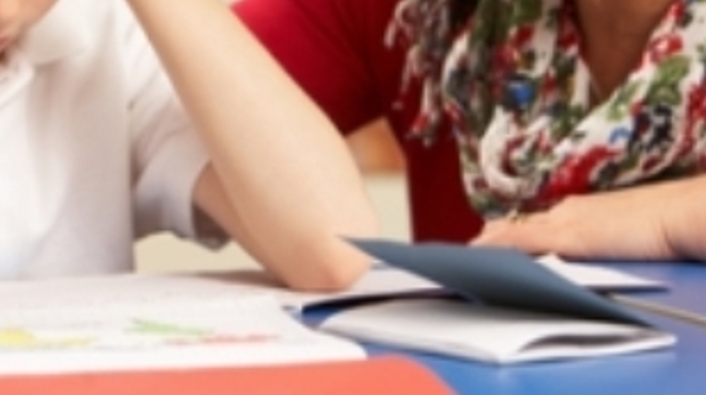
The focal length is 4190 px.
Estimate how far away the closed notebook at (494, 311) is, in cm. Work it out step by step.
Edge pixels: (322, 322), (674, 342)
Actual size ~ 14.6 cm
Size in the image = sqrt((674 - 322)**2 + (342 - 322)**2) = 353 px
Depth = focal length * actual size / size in the image = 4190 * 14.6 / 353 = 173.3 cm
